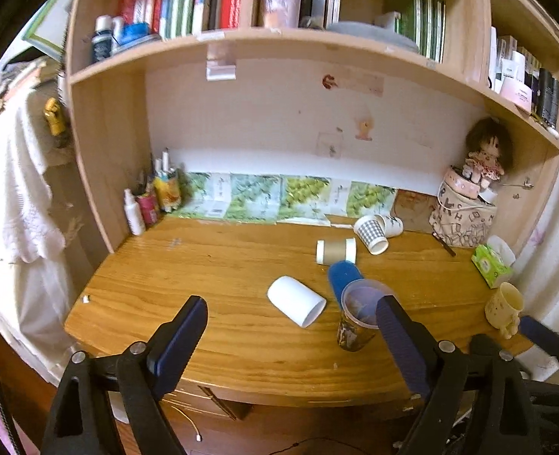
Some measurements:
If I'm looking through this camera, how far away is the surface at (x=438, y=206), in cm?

About 65.2 centimetres from the camera.

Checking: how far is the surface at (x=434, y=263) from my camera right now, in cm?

54.6 centimetres or so.

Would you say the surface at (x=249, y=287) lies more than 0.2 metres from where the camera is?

yes

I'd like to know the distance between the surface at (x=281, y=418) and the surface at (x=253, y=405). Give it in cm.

Estimated: 13.8 centimetres.

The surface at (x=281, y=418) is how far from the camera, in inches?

30.3 inches, roughly.

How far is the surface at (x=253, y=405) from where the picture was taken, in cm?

Maybe 81.7 centimetres.

